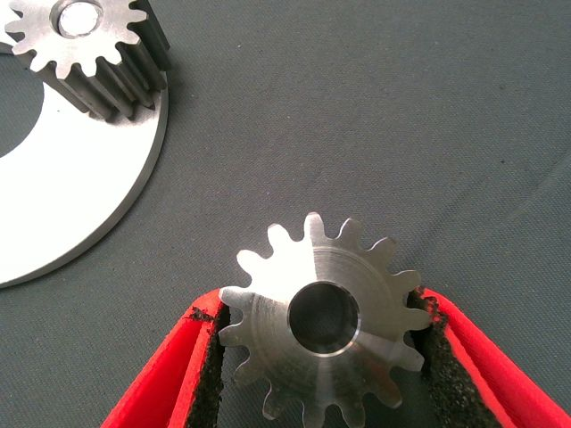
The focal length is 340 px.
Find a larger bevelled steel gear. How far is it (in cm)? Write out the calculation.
Location: (312, 274)
Endpoints: (243, 319), (428, 323)
Apparent size = √((428 − 243)² + (323 − 319)²) = 185 px
Real size ≈ 4.1 cm
Distance = focal length × real size / apparent size = 340 × 4.1 / 185 = 7.5 cm
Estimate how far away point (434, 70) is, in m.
0.140
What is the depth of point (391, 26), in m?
0.144
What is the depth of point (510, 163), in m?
0.132
